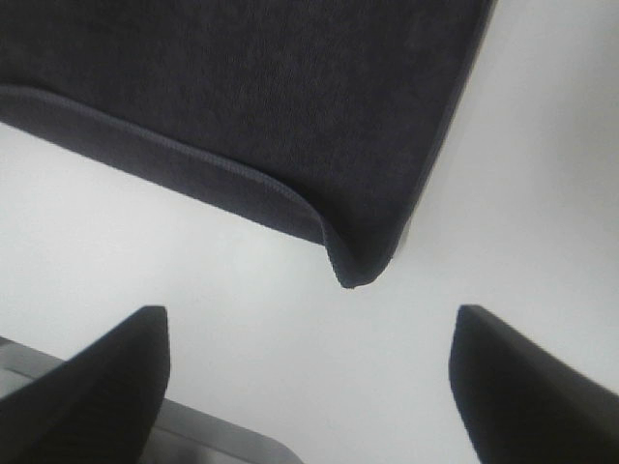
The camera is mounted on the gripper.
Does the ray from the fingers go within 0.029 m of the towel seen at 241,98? nope
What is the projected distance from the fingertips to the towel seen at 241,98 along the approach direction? 22.9 cm
